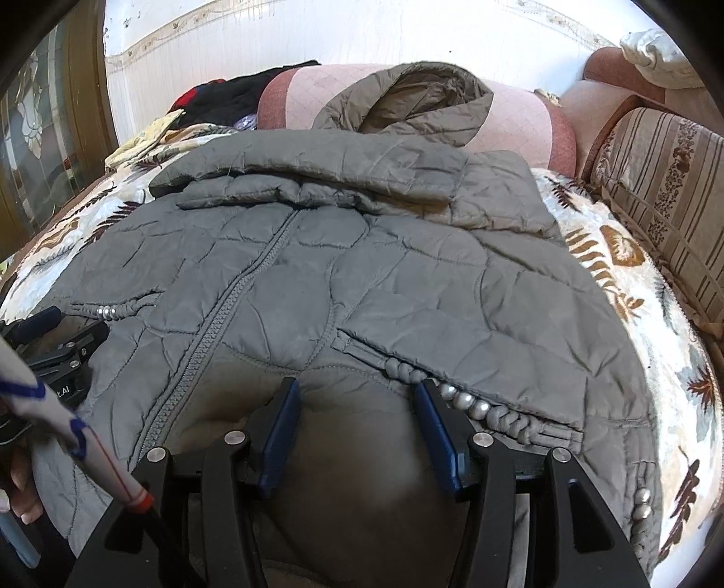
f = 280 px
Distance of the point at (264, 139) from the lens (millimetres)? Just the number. 249
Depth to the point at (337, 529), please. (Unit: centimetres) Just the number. 7.5
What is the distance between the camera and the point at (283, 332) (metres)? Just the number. 0.135
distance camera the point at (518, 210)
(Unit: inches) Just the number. 8.6
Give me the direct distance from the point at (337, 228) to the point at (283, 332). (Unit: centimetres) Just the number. 10.8
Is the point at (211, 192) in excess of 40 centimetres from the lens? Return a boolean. false
